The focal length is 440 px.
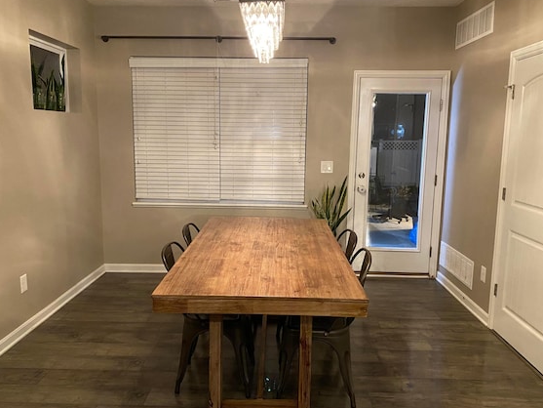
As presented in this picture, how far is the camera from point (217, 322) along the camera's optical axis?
2.12 m

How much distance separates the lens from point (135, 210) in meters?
4.52

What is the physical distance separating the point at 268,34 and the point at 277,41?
4.5 inches

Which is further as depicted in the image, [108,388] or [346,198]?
[346,198]

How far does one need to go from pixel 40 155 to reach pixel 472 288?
3.67 m

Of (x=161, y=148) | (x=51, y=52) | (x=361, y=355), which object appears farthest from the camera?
(x=161, y=148)

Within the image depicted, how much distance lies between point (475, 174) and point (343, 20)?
1.90 meters

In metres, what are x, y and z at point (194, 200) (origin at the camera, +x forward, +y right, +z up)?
(4.53, -0.80, 0.04)

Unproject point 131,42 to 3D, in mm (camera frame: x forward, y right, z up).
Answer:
(4293, -1393, 1600)

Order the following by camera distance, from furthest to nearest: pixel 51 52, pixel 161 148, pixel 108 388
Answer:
pixel 161 148
pixel 51 52
pixel 108 388

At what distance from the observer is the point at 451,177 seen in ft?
13.9

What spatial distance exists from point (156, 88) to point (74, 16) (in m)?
0.94

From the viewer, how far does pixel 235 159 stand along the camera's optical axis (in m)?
4.47

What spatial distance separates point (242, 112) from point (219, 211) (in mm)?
1033

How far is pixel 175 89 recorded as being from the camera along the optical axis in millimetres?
4369

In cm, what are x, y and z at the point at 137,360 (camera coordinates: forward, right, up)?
(279, -86, -101)

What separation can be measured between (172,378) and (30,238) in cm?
156

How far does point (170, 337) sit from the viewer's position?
3.10 metres

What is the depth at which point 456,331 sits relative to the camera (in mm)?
3337

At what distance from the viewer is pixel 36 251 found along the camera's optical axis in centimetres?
329

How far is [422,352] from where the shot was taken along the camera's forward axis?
2982 mm

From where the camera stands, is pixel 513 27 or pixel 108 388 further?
pixel 513 27
